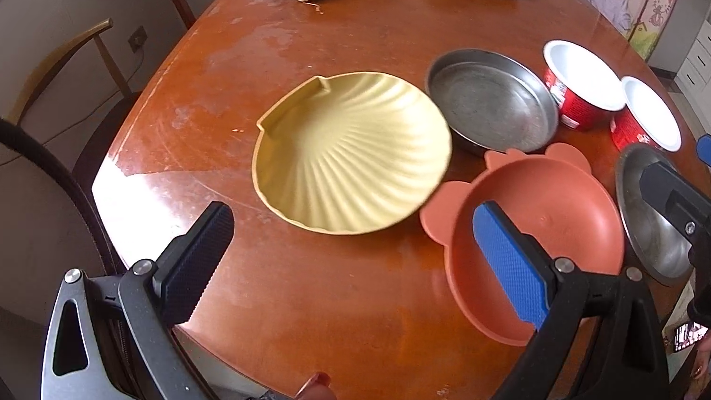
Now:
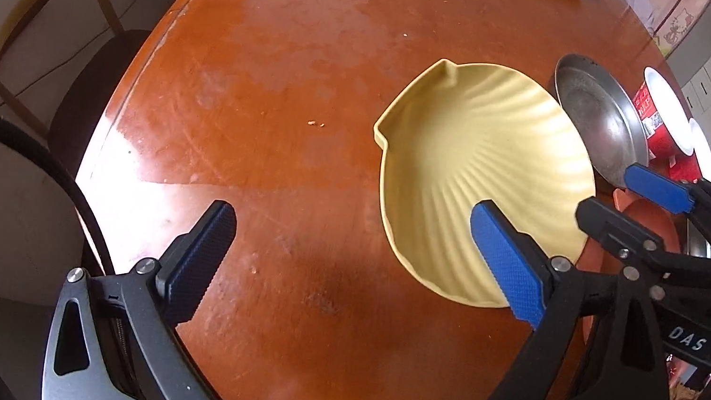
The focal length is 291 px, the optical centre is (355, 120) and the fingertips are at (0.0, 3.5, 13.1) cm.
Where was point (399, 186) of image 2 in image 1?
[275, 162]
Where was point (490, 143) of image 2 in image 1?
[357, 129]
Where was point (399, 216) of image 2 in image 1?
[272, 182]
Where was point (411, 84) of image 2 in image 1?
[287, 96]
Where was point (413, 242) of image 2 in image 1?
[284, 197]
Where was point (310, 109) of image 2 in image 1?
[235, 123]
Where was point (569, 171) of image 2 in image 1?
[429, 143]
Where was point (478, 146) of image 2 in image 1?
[346, 132]
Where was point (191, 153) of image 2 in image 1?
[166, 154]
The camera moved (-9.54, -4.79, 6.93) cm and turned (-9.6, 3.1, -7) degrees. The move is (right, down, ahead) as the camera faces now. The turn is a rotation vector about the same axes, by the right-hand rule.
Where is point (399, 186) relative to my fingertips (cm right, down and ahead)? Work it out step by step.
Match in image 1: (275, 162)
Lens distortion: small
With the camera's turn undone = (275, 162) rotated by (9.6, -3.1, 7) degrees = (257, 102)
Parallax in x = 257 − 399 = -142 px
Pixels from centre = 257 − 355 = -98 px
Depth = (focal length × move right − pixels from centre × move ahead) ÷ parallax = (291 × (-9.54) − (-98) × 6.93) ÷ (-142) = (-2776.14 − (-679.14)) ÷ (-142) = -2097 ÷ (-142) = 14.8 cm
Right of the camera ≈ 2.3 cm
Down from the camera ≈ 3.5 cm
From the fingertips = (right, down, depth) − fingertips = (2.3, 3.5, 14.8) − (0.0, 3.5, 13.1) = (2.3, 0.0, 1.7) cm
Would closing now pinch that exact spot? no
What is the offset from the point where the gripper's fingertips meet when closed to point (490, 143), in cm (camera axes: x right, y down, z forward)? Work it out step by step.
Match in image 1: (357, 129)
Lens distortion: too large to triangulate
Estimated depth ≈ 17.1 cm
Right of the camera ≈ 8.6 cm
Down from the camera ≈ 1.5 cm
From the fingertips = (right, down, depth) − fingertips = (8.6, 1.5, 17.1) − (0.0, 3.5, 13.1) = (8.6, -2.0, 4.0) cm
Would closing now pinch that exact spot? no
